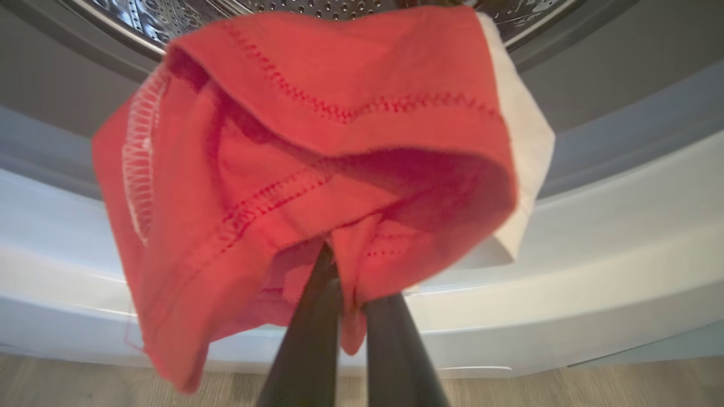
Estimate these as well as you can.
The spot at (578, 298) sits 14 cm from the camera.
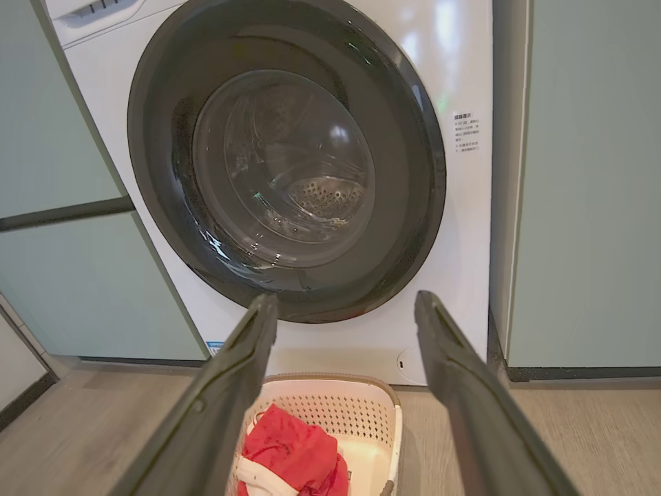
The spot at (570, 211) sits 45 cm from the camera.
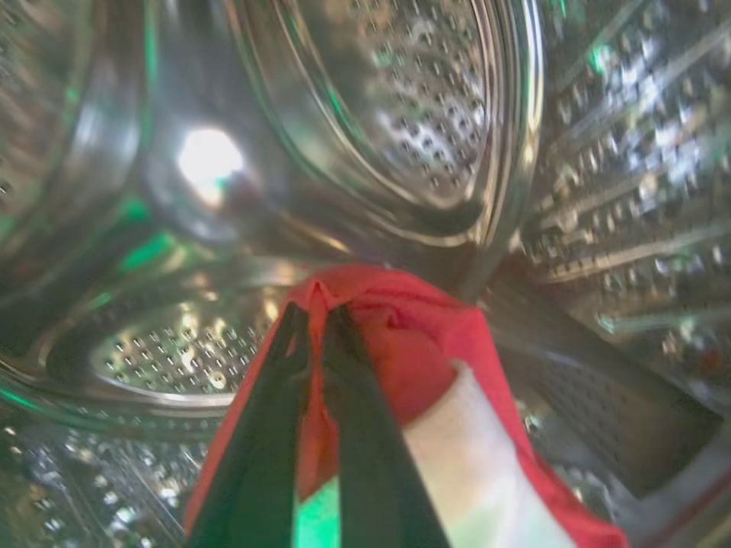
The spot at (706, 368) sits 19 cm from the camera.
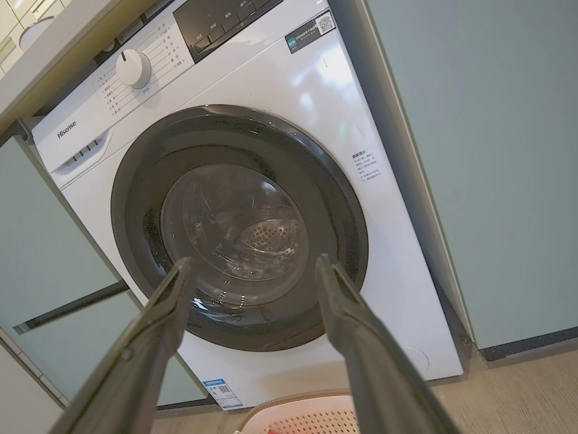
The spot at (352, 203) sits 46 cm from the camera.
